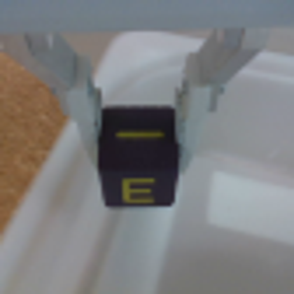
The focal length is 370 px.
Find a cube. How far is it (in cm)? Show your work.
Position in the image: (138, 162)
Endpoints: (99, 155), (176, 155)
Span in pixels = 176 - 99 = 77 px
True span ≈ 3.6 cm
Depth = focal length × true span / span in pixels = 370 × 3.6 / 77 = 17.3 cm
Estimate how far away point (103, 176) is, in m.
0.174
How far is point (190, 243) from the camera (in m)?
0.270
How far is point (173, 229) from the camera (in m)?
0.275
